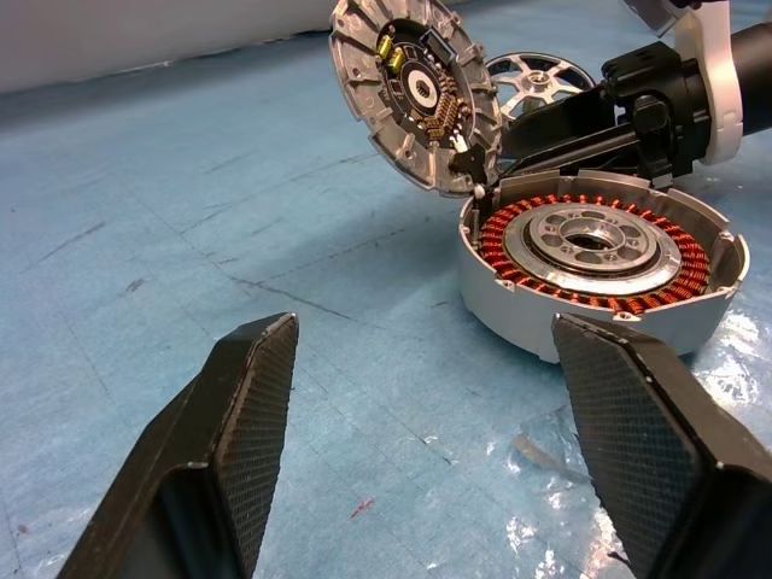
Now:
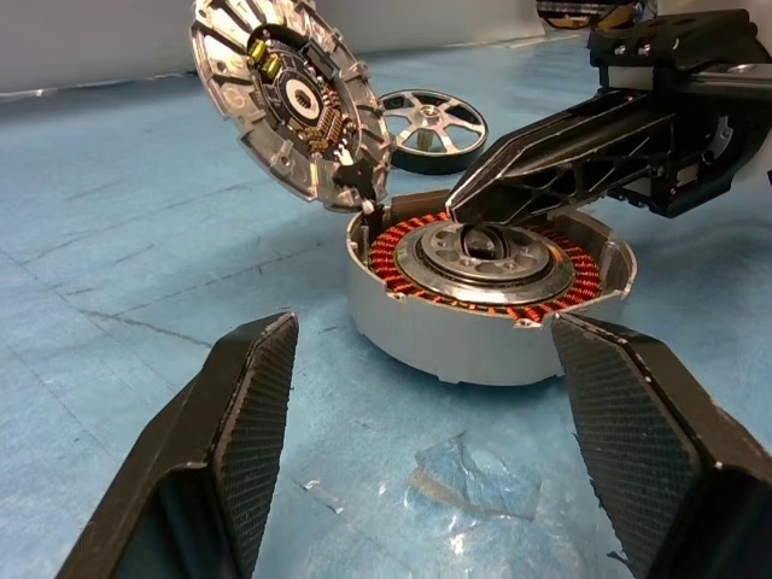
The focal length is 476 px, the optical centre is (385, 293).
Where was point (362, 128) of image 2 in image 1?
[476, 112]
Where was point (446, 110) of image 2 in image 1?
[556, 74]
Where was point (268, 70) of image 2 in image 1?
[393, 65]
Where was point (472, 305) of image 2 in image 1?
[575, 294]
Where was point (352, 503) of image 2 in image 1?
[465, 458]
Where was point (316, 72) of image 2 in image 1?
[435, 60]
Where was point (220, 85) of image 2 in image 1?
[354, 88]
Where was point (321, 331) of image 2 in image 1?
[433, 305]
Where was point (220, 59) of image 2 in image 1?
[355, 65]
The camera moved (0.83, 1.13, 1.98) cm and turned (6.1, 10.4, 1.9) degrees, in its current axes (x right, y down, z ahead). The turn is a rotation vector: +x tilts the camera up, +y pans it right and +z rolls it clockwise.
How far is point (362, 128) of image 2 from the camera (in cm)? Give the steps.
In image 1: (476, 112)
Lens distortion: small
With the camera's turn undone = (476, 112) rotated by (-6.1, -10.4, -1.9) degrees = (382, 169)
Shift in y = 169 − 128 = 41 px
Pixels from centre = 169 − 293 = -124 px
Depth = (focal length × move down − pixels from centre × move ahead) ÷ shift = (476 × 1.13 − (-124) × 1.98) ÷ 41 = (537.88 − (-245.52)) ÷ 41 = 783.4 ÷ 41 = 19.1 cm
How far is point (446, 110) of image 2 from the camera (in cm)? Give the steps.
In image 1: (556, 74)
Lens distortion: small
With the camera's turn undone = (556, 74) rotated by (-6.1, -10.4, -1.9) degrees = (453, 137)
Shift in y = 137 − 110 = 27 px
Pixels from centre = 137 − 293 = -156 px
Depth = (focal length × move down − pixels from centre × move ahead) ÷ shift = (476 × 1.13 − (-156) × 1.98) ÷ 27 = (537.88 − (-308.88)) ÷ 27 = 846.76 ÷ 27 = 31.4 cm
